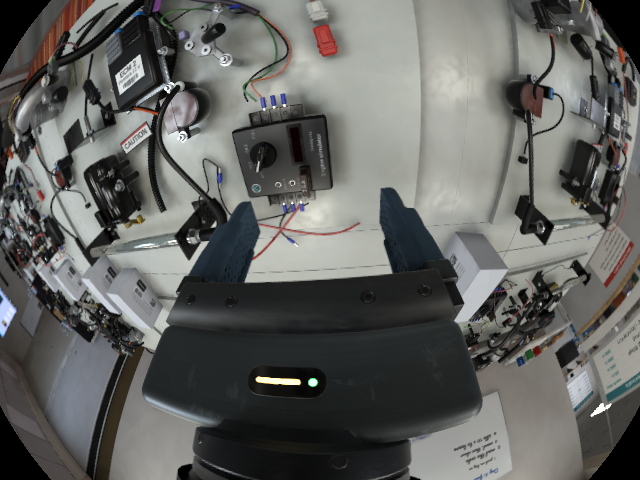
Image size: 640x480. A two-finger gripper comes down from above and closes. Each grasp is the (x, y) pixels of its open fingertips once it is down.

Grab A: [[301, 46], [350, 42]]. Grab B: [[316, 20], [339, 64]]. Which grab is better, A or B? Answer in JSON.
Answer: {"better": "A", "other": "blocked"}

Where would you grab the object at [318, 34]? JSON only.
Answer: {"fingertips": [[308, 47], [341, 38]]}

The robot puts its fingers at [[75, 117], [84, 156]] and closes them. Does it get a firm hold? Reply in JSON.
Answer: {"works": true}

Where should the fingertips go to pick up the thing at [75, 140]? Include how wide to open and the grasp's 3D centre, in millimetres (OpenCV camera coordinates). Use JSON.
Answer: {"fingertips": [[80, 118], [88, 147]], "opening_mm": 66, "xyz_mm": [-447, -202, 195]}

